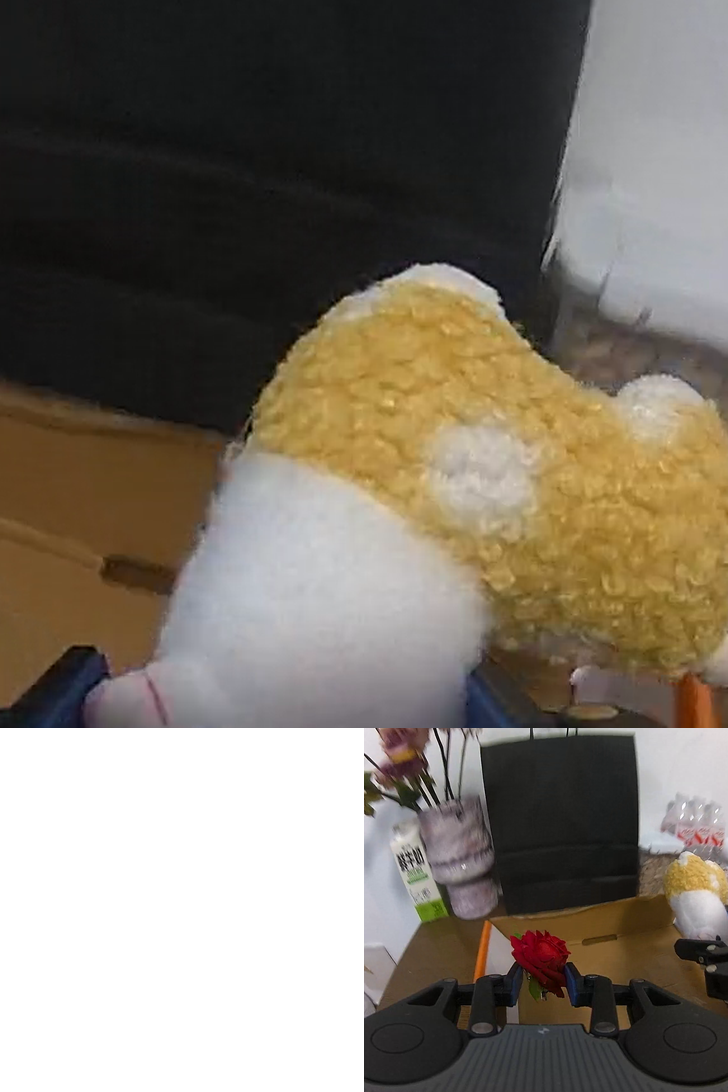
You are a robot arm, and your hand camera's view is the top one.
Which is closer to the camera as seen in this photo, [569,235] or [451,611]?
[451,611]

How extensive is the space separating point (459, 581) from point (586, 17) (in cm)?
23.2

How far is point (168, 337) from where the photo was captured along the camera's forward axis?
1.330 ft

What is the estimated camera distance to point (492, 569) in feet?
0.46

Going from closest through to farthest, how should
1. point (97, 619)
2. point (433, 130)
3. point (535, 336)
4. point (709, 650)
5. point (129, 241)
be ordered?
point (709, 650) < point (97, 619) < point (433, 130) < point (535, 336) < point (129, 241)

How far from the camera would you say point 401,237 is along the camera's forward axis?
360 mm

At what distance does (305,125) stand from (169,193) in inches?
2.63

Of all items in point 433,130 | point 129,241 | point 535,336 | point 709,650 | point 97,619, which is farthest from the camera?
point 129,241

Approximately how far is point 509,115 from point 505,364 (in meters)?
0.20

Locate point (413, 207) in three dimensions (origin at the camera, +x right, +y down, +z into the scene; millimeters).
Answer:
(19, -59, 353)

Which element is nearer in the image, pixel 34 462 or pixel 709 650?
pixel 709 650

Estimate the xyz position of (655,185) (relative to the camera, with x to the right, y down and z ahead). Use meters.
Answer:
(0.141, -0.087, 0.435)

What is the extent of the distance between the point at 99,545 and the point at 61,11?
218 mm

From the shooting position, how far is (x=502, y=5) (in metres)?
0.31

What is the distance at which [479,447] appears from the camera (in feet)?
0.47

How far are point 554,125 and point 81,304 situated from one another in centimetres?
22.0

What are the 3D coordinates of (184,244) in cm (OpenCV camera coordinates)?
(-7.4, -5.1, 38.8)

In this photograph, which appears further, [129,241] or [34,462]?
[129,241]

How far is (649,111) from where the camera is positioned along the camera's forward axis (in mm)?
421

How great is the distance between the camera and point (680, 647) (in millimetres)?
154

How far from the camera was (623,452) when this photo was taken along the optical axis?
152 millimetres

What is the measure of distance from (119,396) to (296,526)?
302 millimetres

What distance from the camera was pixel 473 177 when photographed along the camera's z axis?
34.0cm
